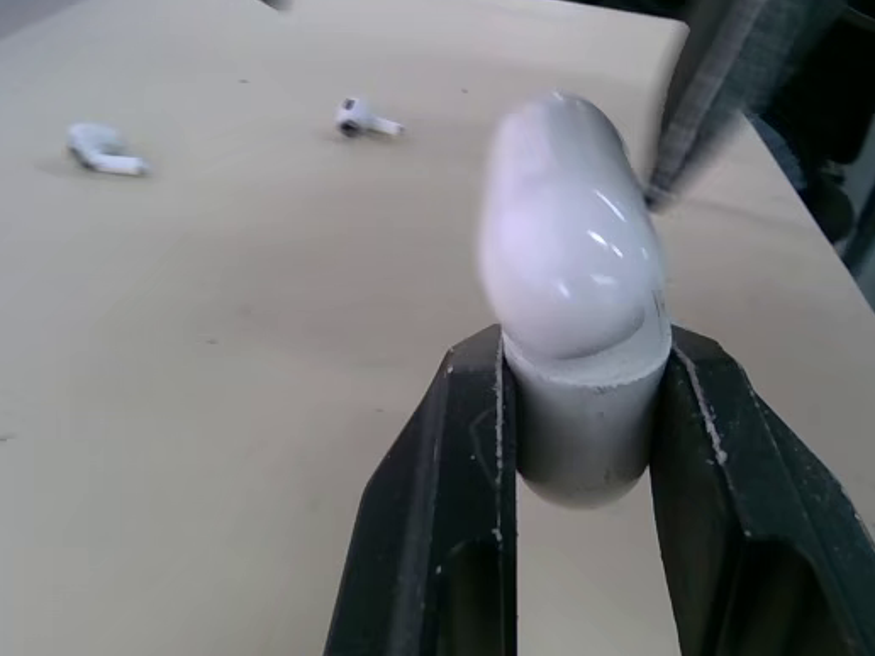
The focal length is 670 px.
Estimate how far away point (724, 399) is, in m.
0.072
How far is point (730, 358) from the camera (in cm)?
7.8
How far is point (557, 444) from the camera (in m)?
0.076
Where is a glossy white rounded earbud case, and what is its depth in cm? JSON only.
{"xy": [568, 263], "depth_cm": 6.9}
